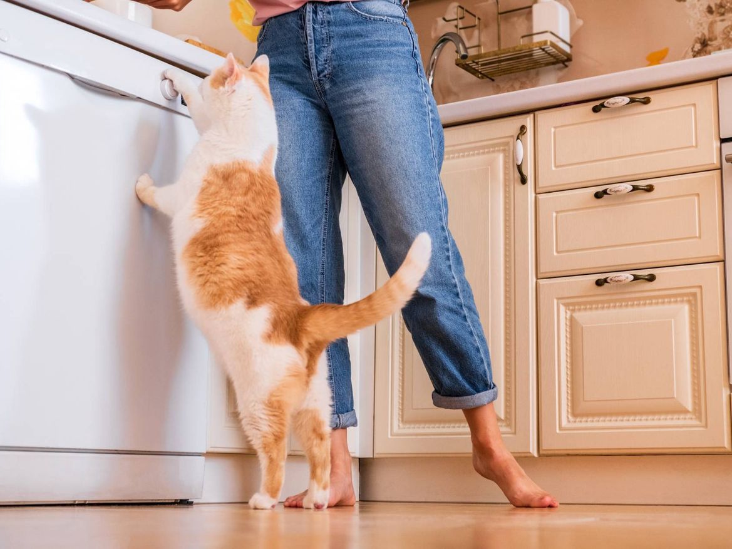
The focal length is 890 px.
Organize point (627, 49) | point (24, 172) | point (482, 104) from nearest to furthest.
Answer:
point (24, 172), point (482, 104), point (627, 49)

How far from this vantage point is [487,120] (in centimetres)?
206

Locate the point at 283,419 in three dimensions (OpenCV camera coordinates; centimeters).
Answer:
(-12, 21, 127)

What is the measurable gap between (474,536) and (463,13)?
221 centimetres

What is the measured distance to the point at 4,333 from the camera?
4.17 feet

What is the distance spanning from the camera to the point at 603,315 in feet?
6.11

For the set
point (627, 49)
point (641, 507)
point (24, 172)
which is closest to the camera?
point (24, 172)

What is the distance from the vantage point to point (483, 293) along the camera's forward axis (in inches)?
78.3

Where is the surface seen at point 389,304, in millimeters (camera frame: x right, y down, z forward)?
(32, 42, 1237)

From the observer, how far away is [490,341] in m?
1.96

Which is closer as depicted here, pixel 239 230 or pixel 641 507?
pixel 239 230

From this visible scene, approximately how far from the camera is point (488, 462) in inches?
60.1

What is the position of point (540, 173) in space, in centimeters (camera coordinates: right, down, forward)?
(39, -22, 197)

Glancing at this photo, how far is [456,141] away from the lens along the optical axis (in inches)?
82.2

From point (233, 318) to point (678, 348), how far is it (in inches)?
37.4

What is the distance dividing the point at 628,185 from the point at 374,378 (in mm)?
732

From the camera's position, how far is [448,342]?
4.87 feet

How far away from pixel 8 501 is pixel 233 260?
1.51 feet

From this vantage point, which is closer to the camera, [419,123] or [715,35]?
[419,123]

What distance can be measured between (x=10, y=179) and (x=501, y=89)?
5.53 feet

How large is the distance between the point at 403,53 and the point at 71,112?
55cm

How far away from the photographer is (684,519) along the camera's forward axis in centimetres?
109

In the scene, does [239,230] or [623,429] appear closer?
[239,230]
